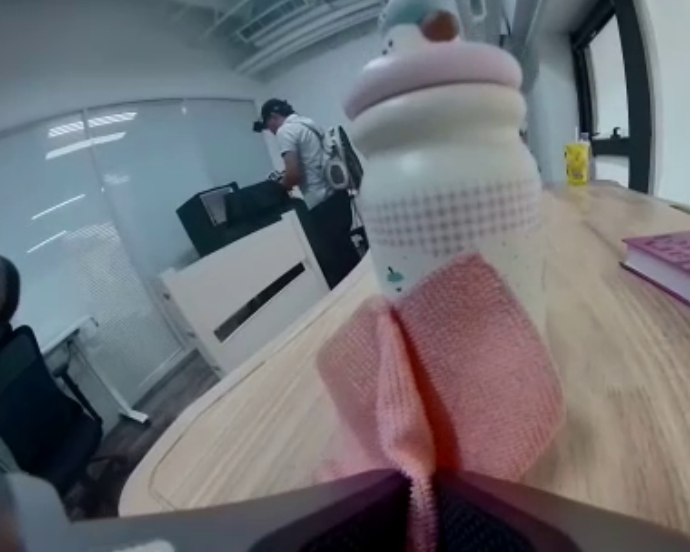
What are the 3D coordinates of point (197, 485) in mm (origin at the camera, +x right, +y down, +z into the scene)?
(-112, 134, 153)

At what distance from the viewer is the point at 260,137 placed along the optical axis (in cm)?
379.2

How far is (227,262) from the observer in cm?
48.3

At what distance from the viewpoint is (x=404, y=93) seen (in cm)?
8.0

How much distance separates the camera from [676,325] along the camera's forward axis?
108 mm

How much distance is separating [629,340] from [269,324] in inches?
20.98

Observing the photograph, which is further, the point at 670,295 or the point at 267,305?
the point at 267,305

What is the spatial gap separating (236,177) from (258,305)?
10.989 feet

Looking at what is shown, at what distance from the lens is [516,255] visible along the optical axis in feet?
0.293

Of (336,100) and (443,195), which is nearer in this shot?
(443,195)

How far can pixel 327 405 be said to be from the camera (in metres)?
0.184

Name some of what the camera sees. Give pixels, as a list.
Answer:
- soft cloth [449, 356]

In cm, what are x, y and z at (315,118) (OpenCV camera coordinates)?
(-46.1, -204.7, 357.4)

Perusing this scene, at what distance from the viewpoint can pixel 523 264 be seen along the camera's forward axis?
0.087 m

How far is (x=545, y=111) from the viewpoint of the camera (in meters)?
1.651

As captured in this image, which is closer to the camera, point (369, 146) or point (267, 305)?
point (369, 146)

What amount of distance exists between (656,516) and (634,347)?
0.397 feet
